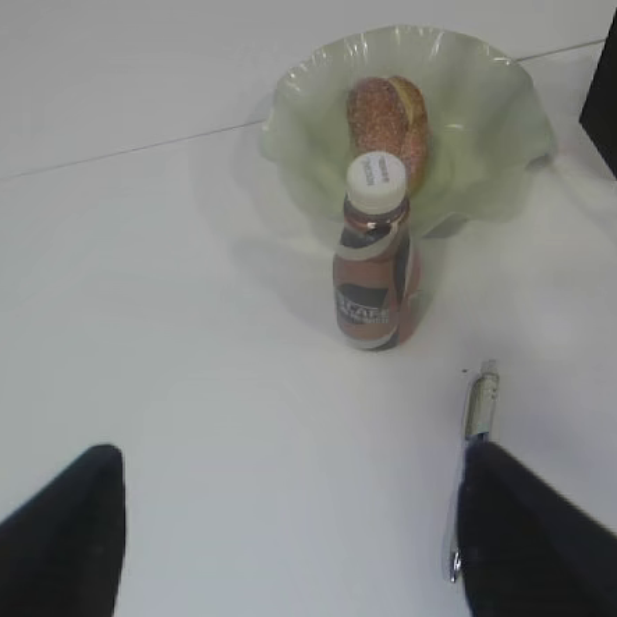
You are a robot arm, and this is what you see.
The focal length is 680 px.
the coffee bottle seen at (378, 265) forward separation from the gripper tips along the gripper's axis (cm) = 28.5
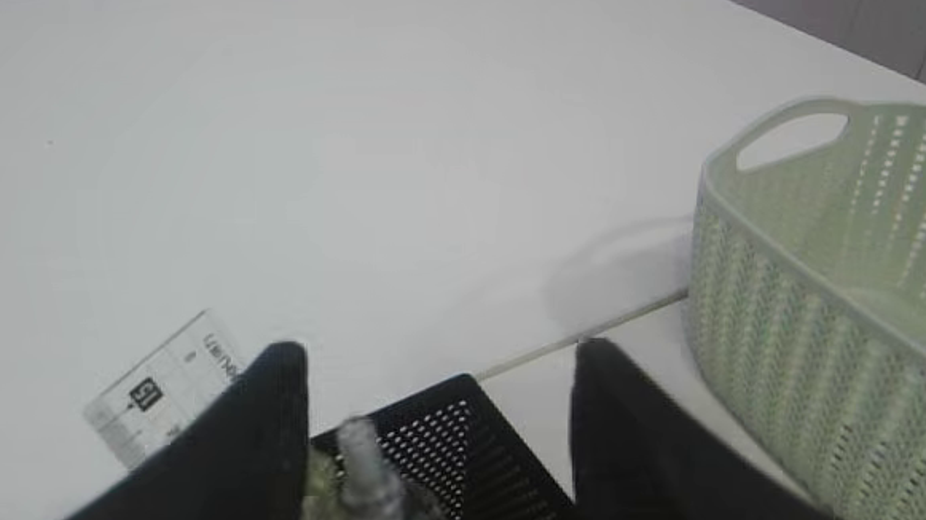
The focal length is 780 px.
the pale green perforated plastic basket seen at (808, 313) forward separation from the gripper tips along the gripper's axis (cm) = 11.6
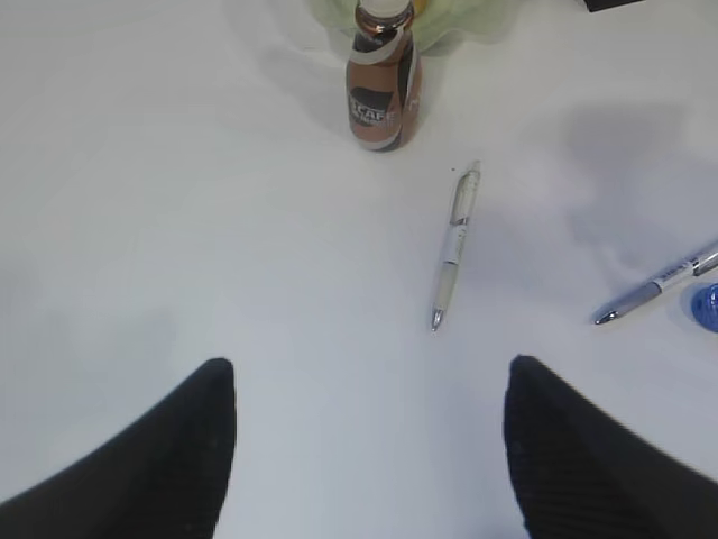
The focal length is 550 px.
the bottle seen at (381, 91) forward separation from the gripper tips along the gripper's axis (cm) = 30.2
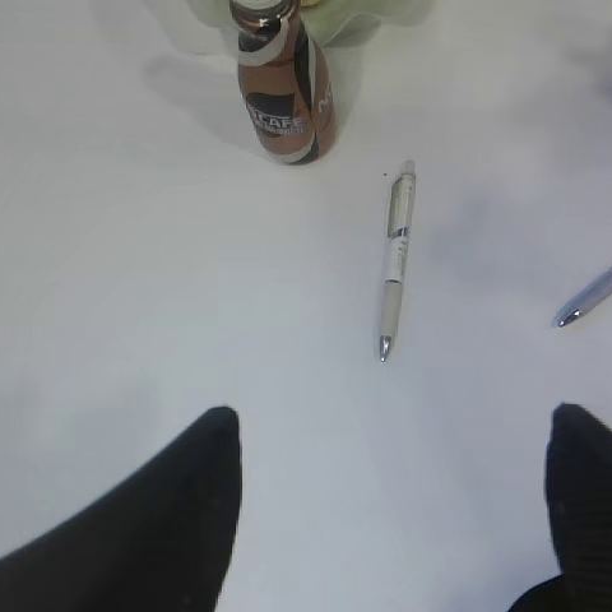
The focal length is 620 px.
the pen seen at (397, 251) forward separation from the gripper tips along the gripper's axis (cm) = 30.8
